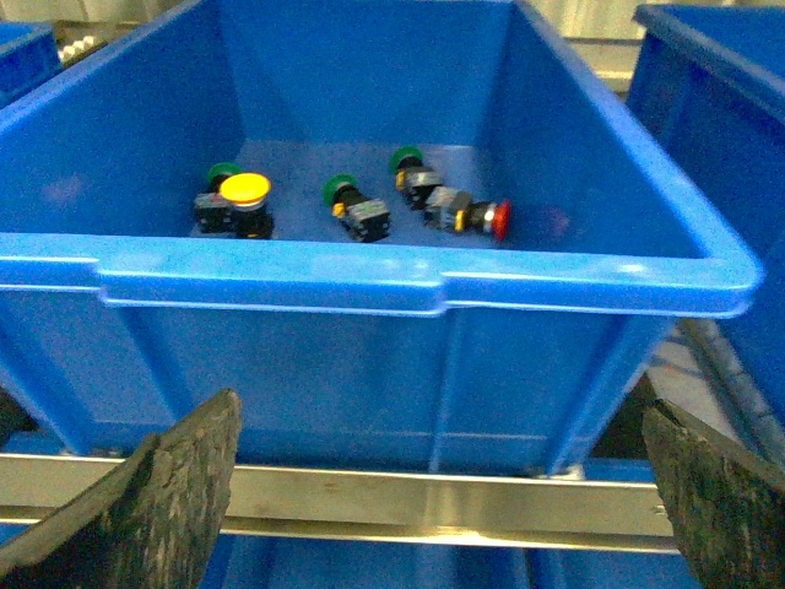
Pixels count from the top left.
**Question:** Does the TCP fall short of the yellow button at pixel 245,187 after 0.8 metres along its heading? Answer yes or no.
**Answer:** no

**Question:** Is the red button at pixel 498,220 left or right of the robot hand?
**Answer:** Right, no doubt.

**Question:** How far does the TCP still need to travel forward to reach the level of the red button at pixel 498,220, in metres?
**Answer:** Looks like 0.344 metres.

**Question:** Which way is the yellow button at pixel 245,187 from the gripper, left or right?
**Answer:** I'd say left.

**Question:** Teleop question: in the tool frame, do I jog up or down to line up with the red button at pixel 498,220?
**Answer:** In the gripper frame, the vertical direction toward the red button at pixel 498,220 is down.

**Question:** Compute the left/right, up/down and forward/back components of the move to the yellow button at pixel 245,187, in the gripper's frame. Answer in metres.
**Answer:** You'd move 0.133 metres left, 0.056 metres down and 0.334 metres forward.

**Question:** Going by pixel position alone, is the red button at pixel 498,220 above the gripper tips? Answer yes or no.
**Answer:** Yes.

